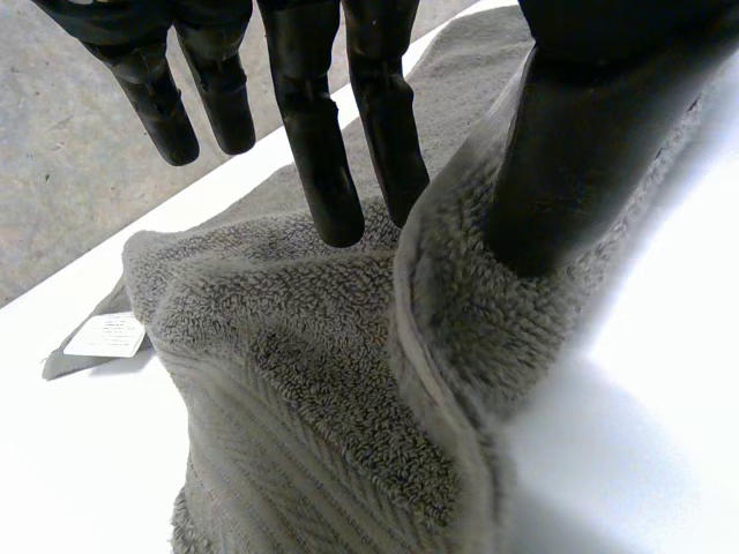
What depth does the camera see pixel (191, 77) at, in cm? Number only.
63.0
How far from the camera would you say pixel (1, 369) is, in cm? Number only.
37.4
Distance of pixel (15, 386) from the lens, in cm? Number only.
34.9
